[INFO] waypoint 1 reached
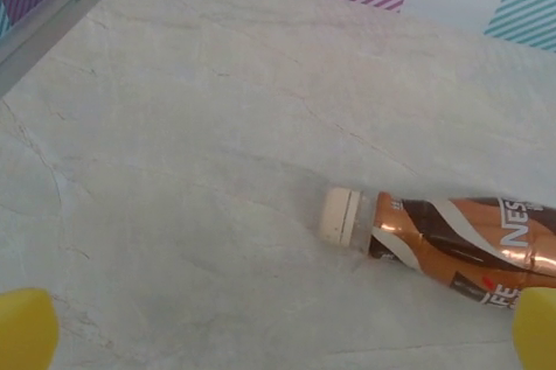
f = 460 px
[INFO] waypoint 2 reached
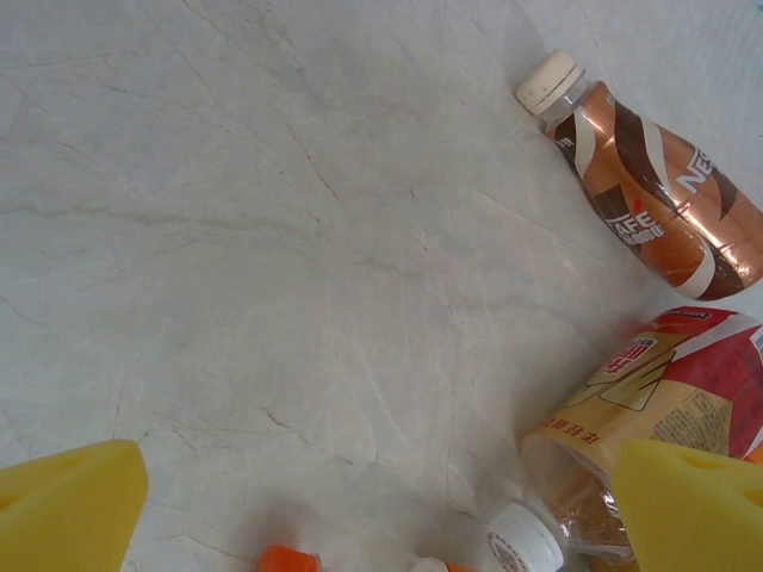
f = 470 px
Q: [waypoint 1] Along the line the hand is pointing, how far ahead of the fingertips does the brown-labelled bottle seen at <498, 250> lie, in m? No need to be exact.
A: 0.11 m
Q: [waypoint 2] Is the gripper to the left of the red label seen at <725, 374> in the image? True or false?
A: true
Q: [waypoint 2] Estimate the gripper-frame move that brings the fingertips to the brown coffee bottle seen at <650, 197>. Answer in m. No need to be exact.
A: right 0.14 m, then up 0.01 m, then forward 0.17 m
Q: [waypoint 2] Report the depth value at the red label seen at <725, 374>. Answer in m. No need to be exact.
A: 0.22 m
